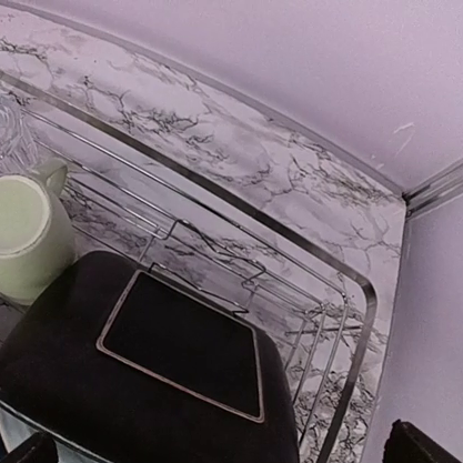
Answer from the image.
To point straight at the pale green mug at (18,224), the robot's hand shifts in its camera picture up.
The pale green mug at (18,224) lies ahead of the gripper tips, along the gripper axis, by 13.8 centimeters.
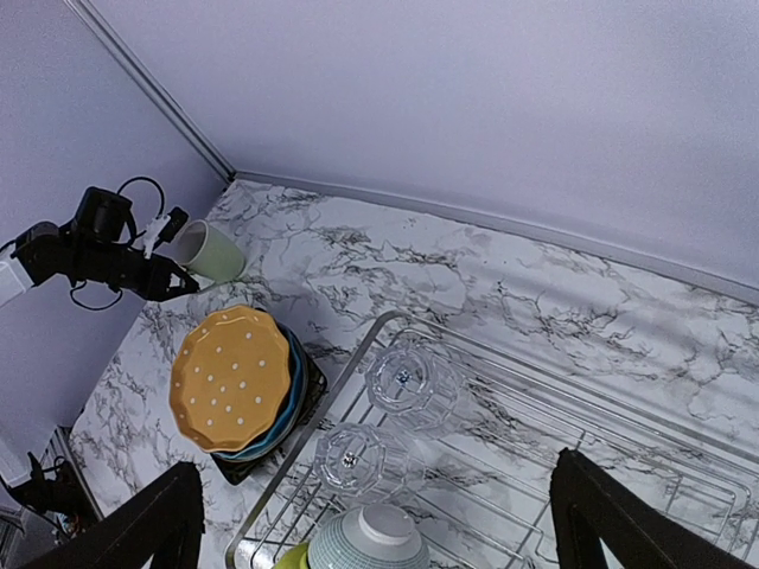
To point straight at the white bowl at (375,536), the robot's hand shifts in its camera picture down.
The orange dotted plate at (230,372) lies ahead of the gripper tips, along the gripper axis, by 33.3 centimeters.
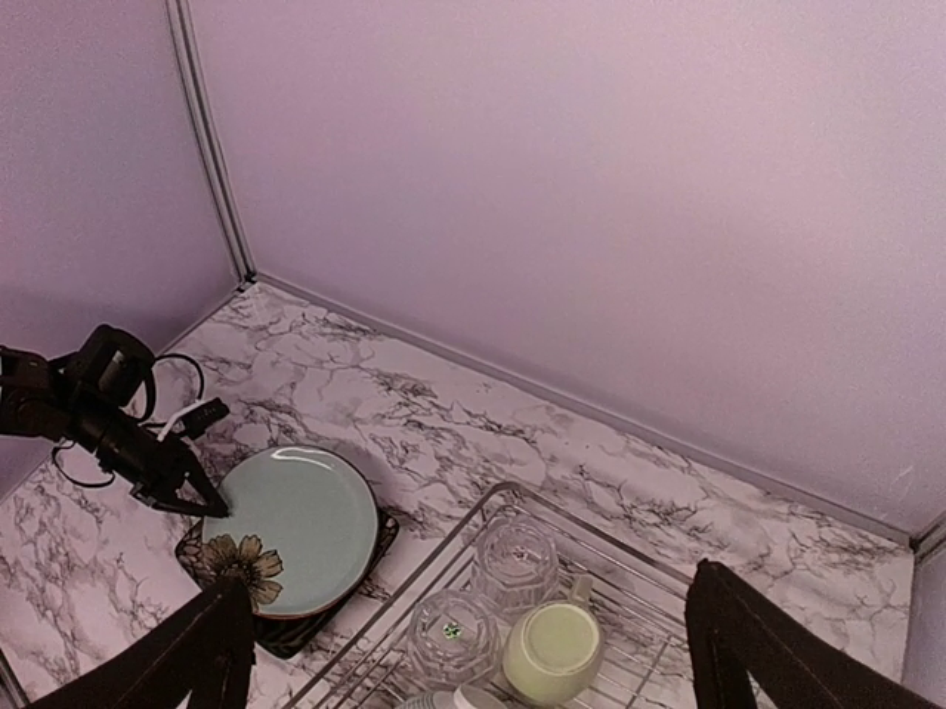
To point straight at the pale green mug at (553,653), the robot's hand shifts in its camera picture down.
The pale green mug at (553,653) lies ahead of the gripper tips, along the gripper axis, by 12.1 centimeters.
